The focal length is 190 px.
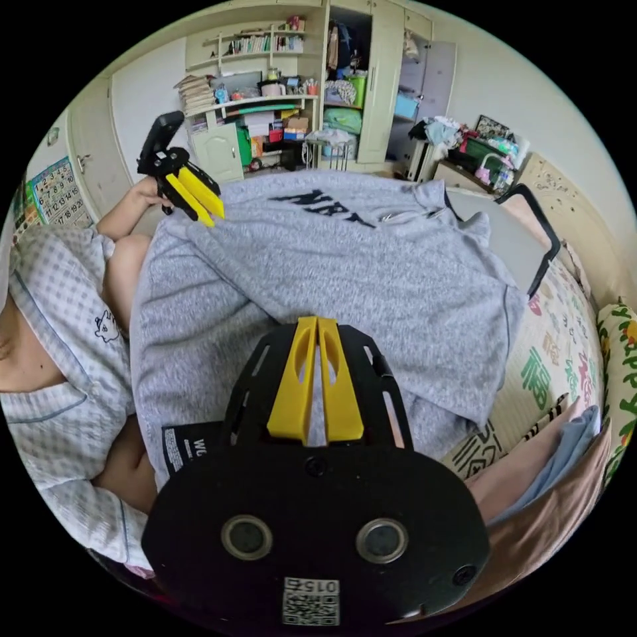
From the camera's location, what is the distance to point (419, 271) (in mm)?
235

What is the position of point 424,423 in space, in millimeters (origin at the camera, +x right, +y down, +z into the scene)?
(101, 96, 147)

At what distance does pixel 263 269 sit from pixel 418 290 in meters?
0.20

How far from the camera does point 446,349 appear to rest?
0.18 metres

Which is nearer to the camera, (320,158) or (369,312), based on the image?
(369,312)

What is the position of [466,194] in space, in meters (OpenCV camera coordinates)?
(0.713, -0.624, 0.601)

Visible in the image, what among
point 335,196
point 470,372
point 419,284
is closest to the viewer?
point 470,372

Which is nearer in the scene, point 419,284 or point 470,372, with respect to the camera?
point 470,372

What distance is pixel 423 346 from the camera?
18.1 cm

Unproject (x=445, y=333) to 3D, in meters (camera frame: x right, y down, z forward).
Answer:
(0.148, 0.012, 0.189)

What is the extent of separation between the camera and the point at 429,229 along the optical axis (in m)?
0.31

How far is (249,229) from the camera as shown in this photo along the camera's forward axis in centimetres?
25.7

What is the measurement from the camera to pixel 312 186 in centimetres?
37.1

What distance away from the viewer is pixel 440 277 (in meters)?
0.23

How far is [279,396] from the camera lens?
7.0 centimetres

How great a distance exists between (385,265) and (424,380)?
15.4cm

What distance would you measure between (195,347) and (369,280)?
213mm

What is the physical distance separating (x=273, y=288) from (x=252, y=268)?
49 millimetres

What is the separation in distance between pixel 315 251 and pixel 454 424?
26.2cm

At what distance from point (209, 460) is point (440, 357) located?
0.697 ft

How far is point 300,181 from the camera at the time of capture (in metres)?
0.36

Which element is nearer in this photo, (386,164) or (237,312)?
(237,312)

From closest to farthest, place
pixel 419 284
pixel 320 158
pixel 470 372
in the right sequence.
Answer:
pixel 470 372 → pixel 419 284 → pixel 320 158
